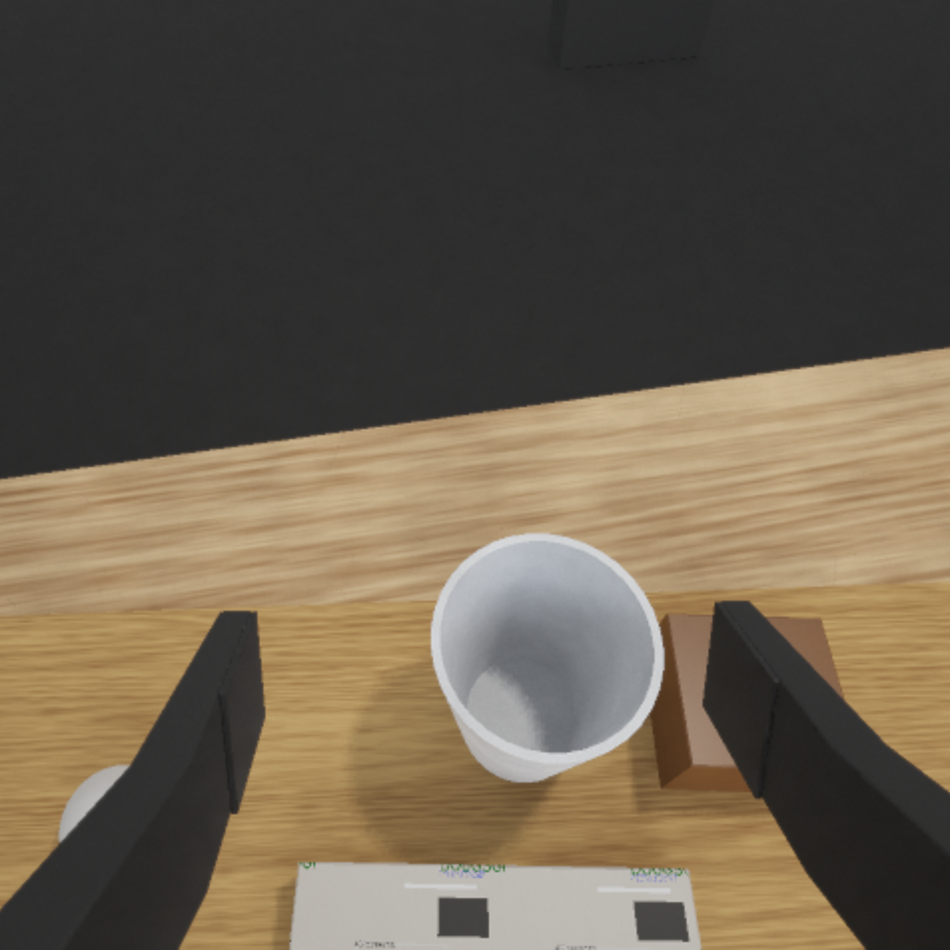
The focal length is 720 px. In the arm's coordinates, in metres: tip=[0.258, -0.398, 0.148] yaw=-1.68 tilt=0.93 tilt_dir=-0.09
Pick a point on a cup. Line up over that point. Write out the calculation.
Cup: pixel (545, 655)
Spot straight below the gripper: (458, 843)
Error right in the image ~ 0.043 m
Error up in the image ~ 0.070 m
Image right, in the arm's axes = (cos(yaw), sin(yaw)) = (cos(-1.68), sin(-1.68)) = (-0.109, -0.994)
Image up, in the arm's axes = (-sin(yaw), cos(yaw)) = (0.994, -0.109)
Move = error right * image right + error up * image up = 0.043 * (-0.109, -0.994) + 0.070 * (0.994, -0.109) = (0.065, -0.050) m
Goal = tip + move = (0.258, -0.398) + (0.065, -0.050) = (0.323, -0.448) m
Distance to move = sqrt(0.065**2 + (-0.050)**2) = 0.082 m
Lined up before moving (within 0.02 m)? 0.082 >= 0.02, so no
